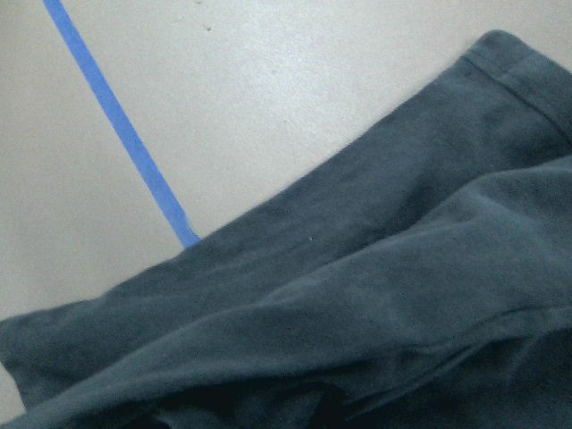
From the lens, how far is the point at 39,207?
23.0 cm

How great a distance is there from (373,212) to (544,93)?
10.7 cm

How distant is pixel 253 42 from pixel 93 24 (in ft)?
0.34

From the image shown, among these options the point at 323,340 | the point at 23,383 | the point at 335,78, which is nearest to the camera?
the point at 323,340

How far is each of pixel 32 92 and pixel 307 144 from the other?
0.563 feet

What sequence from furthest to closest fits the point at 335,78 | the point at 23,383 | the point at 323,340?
the point at 335,78
the point at 23,383
the point at 323,340

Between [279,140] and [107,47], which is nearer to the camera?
[279,140]

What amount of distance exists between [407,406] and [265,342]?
7.1cm

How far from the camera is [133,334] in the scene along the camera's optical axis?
0.19 m

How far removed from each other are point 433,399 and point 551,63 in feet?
0.57

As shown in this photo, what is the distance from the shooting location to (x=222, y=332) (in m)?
0.15

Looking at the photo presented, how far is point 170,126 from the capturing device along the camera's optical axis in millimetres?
236

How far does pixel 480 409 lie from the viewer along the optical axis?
0.569 ft

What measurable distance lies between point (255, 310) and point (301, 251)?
0.05 m

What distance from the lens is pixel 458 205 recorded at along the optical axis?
0.17m

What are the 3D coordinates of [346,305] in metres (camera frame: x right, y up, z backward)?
(0.021, -0.033, -0.150)

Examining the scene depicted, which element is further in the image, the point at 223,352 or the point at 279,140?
the point at 279,140

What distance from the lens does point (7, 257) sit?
22.4cm

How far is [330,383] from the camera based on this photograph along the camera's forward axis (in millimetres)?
161

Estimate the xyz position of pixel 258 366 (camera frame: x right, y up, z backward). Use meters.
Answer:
(-0.010, -0.056, -0.151)

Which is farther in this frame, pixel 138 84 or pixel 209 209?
pixel 138 84

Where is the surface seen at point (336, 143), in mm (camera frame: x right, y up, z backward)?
(27, 38, -225)

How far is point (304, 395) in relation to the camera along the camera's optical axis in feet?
0.53
